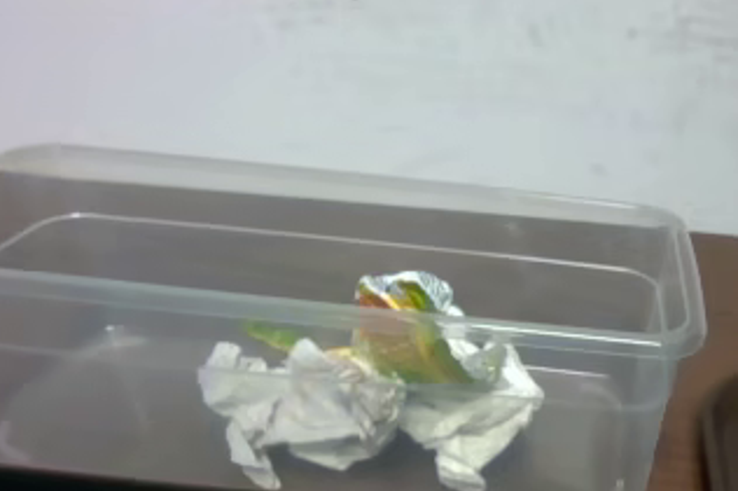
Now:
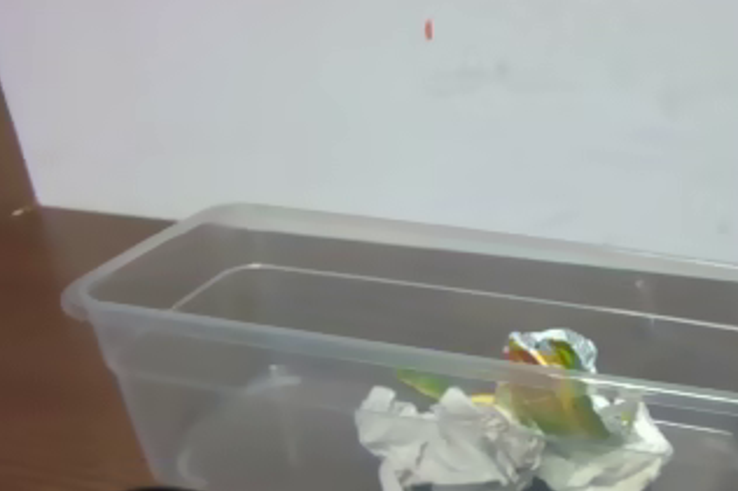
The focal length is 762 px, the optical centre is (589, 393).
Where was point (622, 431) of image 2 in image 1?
[489, 377]
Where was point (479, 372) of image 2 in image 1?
[329, 320]
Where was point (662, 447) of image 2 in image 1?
[532, 392]
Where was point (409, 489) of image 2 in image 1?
[262, 450]
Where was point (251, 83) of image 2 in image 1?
[69, 11]
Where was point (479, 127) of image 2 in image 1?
[336, 63]
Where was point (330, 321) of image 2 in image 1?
[171, 274]
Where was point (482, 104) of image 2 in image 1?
[337, 37]
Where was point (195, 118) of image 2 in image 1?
[5, 52]
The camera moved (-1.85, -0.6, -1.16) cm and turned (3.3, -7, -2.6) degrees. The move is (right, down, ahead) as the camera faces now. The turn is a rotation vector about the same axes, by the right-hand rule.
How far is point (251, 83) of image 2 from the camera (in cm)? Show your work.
Match in image 1: (69, 11)
Lens distortion: too large to triangulate
Depth: about 57.3 cm
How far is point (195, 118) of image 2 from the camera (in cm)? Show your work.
Match in image 1: (5, 52)
Lens distortion: too large to triangulate
Depth: about 59.3 cm
